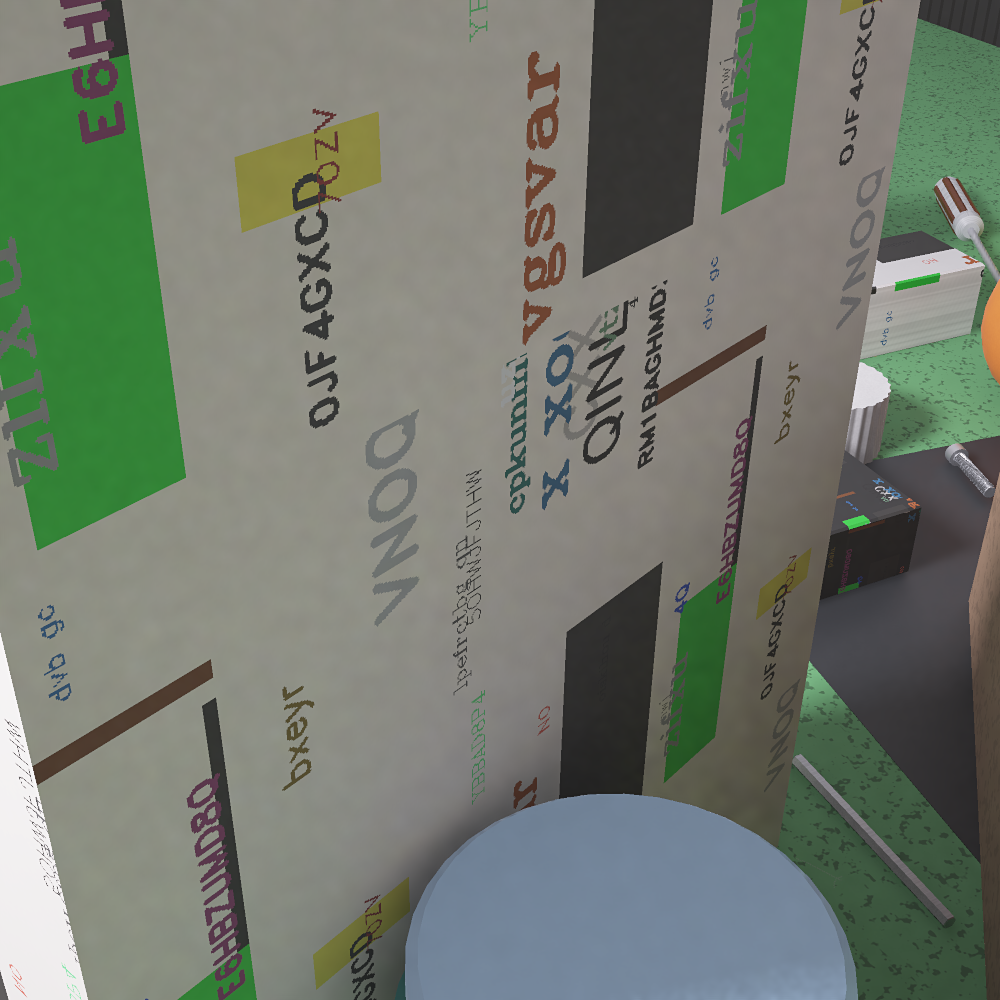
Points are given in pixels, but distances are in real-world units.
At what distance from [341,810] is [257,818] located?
0.061 ft

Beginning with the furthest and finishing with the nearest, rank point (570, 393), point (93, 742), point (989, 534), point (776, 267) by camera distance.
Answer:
point (989, 534) → point (776, 267) → point (570, 393) → point (93, 742)

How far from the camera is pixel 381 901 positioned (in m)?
0.230

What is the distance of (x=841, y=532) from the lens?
0.458 m

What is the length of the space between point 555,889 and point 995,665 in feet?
0.717

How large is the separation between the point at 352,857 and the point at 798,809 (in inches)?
8.07

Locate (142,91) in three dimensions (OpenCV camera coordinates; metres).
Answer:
(-0.035, -0.040, 0.138)

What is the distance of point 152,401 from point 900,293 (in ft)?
1.672

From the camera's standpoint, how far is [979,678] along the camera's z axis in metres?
0.424

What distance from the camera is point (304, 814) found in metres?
0.205

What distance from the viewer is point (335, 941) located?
8.83 inches

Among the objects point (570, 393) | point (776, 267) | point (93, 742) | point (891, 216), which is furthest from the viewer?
point (891, 216)

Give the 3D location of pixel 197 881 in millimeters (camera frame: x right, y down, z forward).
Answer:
(-42, 52, 191)

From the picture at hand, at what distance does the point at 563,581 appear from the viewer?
23.7 centimetres

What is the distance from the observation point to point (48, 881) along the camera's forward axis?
0.174 meters

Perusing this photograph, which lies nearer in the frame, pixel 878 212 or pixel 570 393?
pixel 570 393

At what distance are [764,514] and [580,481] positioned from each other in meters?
0.074

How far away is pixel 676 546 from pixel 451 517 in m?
0.072

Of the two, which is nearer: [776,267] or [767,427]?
[776,267]

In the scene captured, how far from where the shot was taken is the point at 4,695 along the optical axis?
6.16 inches

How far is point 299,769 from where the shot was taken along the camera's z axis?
19.9cm

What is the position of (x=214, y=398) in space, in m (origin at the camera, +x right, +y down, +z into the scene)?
(-0.033, -0.012, 0.160)
